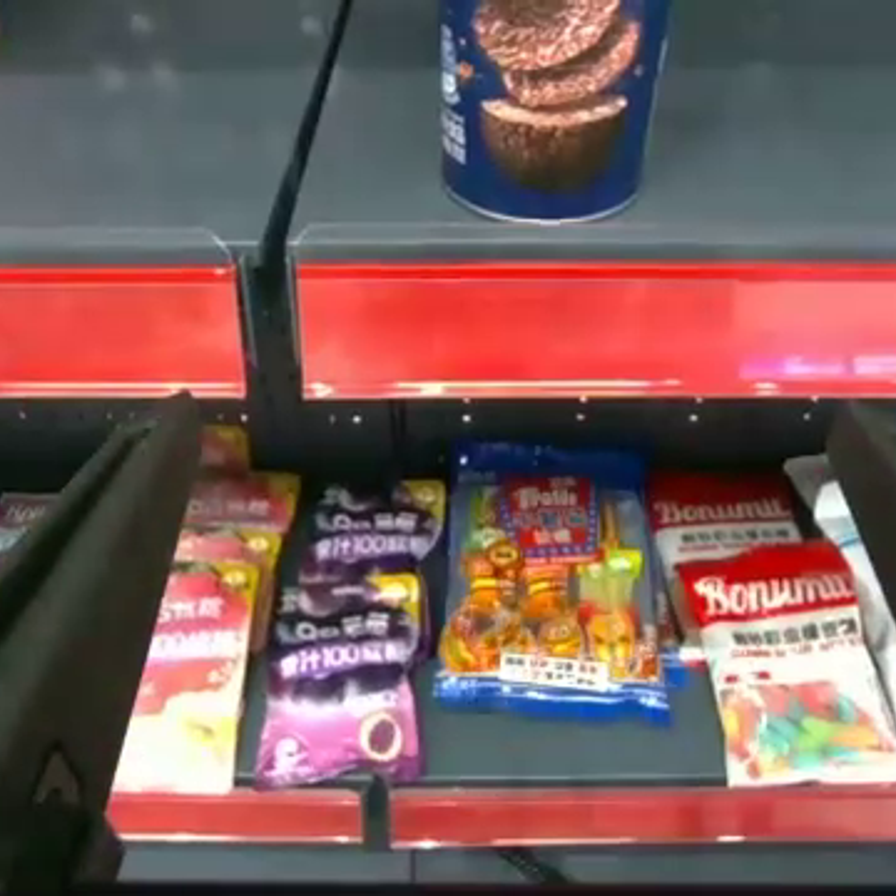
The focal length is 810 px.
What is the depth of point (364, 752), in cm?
51.6
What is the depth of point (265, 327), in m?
0.294
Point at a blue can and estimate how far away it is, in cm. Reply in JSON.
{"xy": [548, 100], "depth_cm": 25.1}
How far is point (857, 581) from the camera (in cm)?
59.8
